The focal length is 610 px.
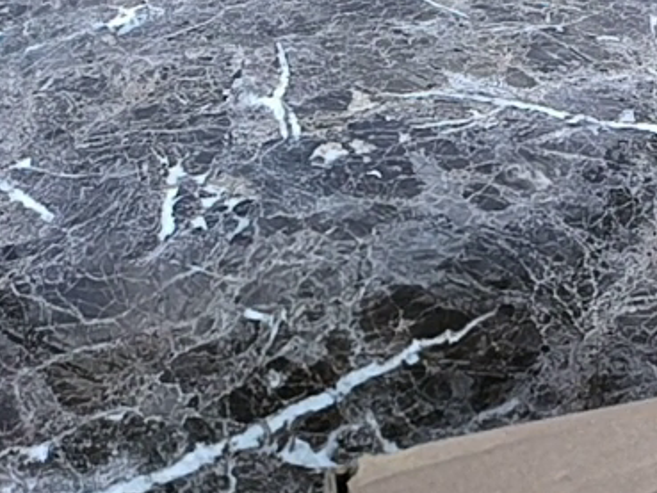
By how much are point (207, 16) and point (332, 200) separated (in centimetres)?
14.8

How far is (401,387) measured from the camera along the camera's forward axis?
206 millimetres

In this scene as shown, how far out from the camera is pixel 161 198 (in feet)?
0.824

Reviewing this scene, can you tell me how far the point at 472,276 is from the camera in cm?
23.1

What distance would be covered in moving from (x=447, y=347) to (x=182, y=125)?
15.6 centimetres

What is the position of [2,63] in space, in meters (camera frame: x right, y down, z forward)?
(-0.187, -0.108, 0.308)

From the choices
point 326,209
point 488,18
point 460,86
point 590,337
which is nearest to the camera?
point 590,337

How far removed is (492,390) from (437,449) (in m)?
0.105

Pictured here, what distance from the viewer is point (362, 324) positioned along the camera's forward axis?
0.219 meters

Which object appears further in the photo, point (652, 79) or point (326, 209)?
point (652, 79)

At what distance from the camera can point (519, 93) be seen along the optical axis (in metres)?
0.289

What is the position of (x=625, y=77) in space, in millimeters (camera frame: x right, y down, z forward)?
(162, -97, 302)

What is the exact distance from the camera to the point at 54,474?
0.614 feet

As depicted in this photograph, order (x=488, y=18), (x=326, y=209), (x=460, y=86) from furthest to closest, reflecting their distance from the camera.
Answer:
(x=488, y=18) → (x=460, y=86) → (x=326, y=209)

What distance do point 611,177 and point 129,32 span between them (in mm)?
262

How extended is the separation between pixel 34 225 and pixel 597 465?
0.234 m

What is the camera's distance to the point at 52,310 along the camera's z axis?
0.729 feet

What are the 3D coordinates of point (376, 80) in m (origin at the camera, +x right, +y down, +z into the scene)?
(0.023, -0.081, 0.291)

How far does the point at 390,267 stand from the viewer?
0.763 feet

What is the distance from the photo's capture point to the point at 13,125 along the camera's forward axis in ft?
0.916

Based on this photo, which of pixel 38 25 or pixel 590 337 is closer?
pixel 590 337

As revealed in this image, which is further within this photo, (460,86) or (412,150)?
(460,86)

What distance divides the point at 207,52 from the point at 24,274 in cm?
14.7
